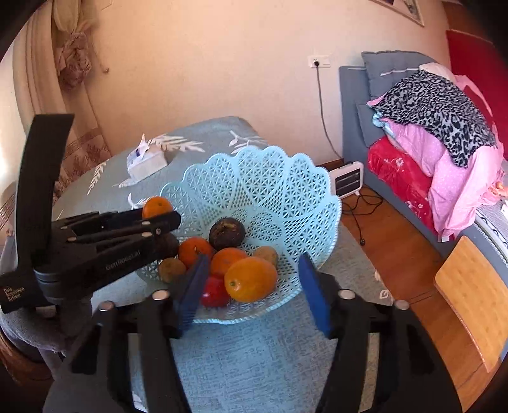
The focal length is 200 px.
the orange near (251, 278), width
To grasp the orange near (251, 278), the gripper must open about 4.0 centimetres.

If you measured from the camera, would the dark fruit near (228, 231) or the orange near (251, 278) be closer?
Weighing the dark fruit near (228, 231) against the orange near (251, 278) for camera distance, the nearer is the orange.

